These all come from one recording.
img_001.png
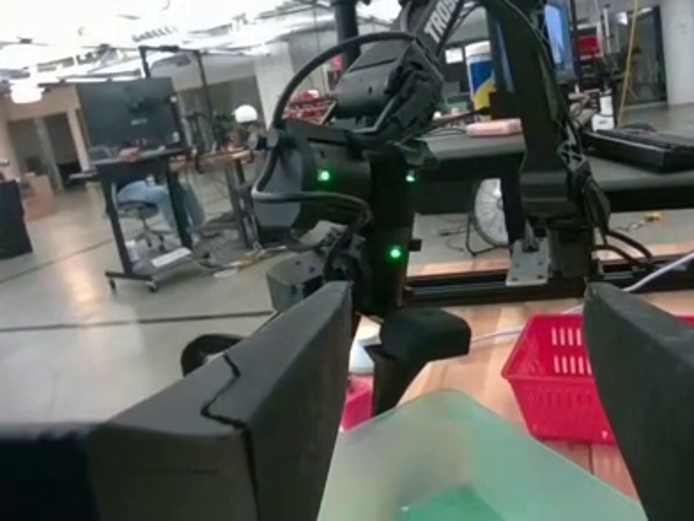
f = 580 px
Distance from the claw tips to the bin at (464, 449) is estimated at thirty-one centimetres.
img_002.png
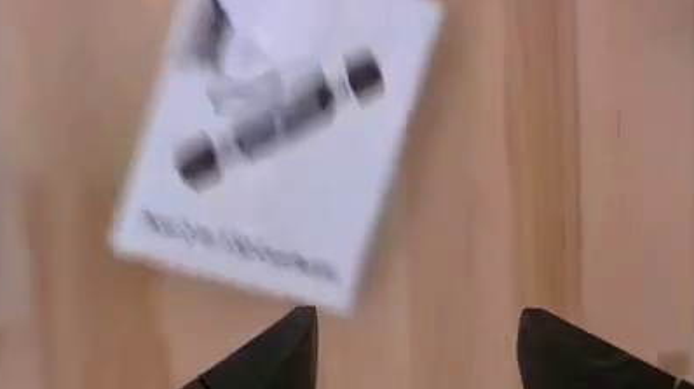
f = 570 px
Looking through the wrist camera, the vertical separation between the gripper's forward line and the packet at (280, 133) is two centimetres up.
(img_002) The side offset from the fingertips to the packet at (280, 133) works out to four centimetres left.
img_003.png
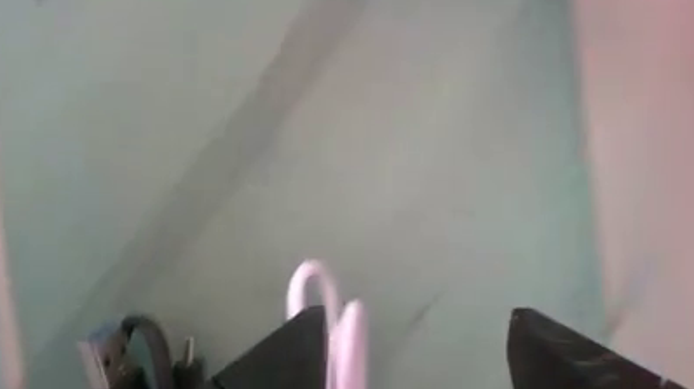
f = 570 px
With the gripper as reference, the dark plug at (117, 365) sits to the left.
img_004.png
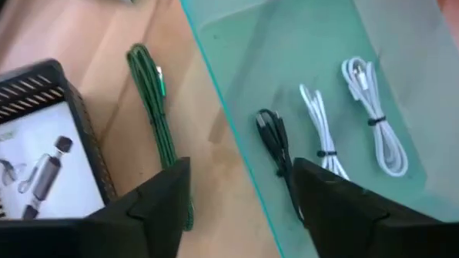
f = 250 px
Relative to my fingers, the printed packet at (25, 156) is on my left.
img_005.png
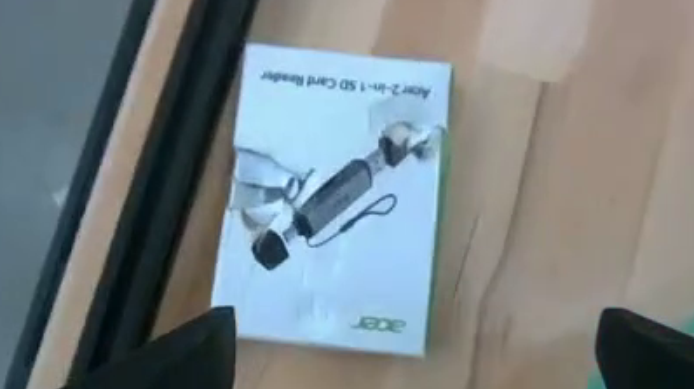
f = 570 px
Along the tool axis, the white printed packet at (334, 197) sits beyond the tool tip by eleven centimetres.
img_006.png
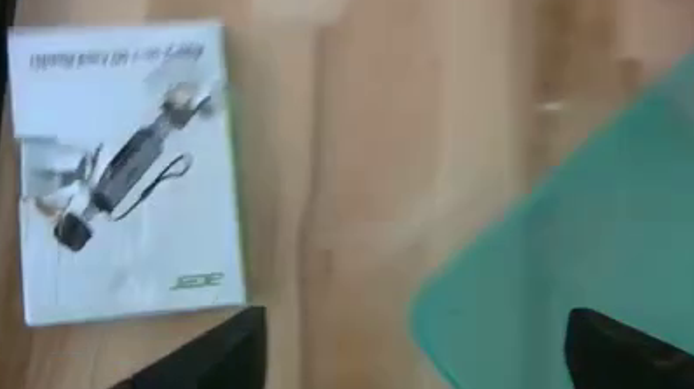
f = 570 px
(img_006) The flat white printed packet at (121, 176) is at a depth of twenty-two centimetres.
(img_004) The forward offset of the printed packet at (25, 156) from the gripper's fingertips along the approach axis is nine centimetres.
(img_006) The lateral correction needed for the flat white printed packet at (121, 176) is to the left.
